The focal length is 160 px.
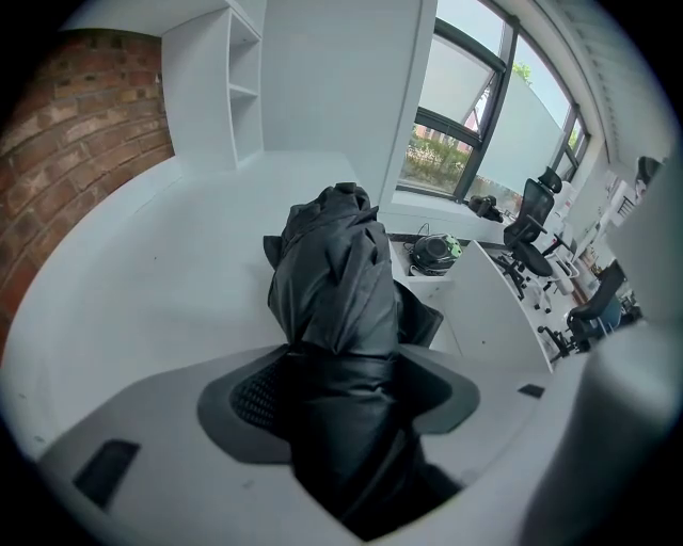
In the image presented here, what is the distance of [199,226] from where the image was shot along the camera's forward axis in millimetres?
181

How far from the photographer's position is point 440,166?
121.4 centimetres

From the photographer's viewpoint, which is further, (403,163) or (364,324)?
(403,163)

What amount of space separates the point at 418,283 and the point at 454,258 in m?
1.005

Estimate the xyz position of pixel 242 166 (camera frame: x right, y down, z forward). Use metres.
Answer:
(-0.293, -0.310, 0.384)

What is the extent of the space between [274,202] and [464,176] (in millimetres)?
1868

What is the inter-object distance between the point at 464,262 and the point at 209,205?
0.540 meters

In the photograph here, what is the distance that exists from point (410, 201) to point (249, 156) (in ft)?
3.900

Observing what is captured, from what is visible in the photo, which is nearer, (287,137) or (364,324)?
(364,324)

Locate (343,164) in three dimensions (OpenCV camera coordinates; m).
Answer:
(0.006, -0.365, 0.494)

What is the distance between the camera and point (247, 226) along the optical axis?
0.626 feet

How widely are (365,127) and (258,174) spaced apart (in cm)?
79.6

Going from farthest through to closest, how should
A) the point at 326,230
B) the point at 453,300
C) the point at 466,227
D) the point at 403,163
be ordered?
the point at 466,227
the point at 403,163
the point at 453,300
the point at 326,230

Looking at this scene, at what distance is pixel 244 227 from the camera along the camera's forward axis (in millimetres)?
189

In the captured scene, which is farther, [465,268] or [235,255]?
[465,268]

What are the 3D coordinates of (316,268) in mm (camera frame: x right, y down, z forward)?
(-15, -1, 97)

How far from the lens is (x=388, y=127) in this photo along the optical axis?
0.745 meters

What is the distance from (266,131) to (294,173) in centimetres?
69.3

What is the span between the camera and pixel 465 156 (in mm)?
1104

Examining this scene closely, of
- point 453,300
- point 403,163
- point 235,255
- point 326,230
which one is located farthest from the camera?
point 403,163

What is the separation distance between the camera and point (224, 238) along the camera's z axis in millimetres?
172

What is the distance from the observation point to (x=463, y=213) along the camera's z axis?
128.7cm

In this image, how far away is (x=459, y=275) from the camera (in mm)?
347
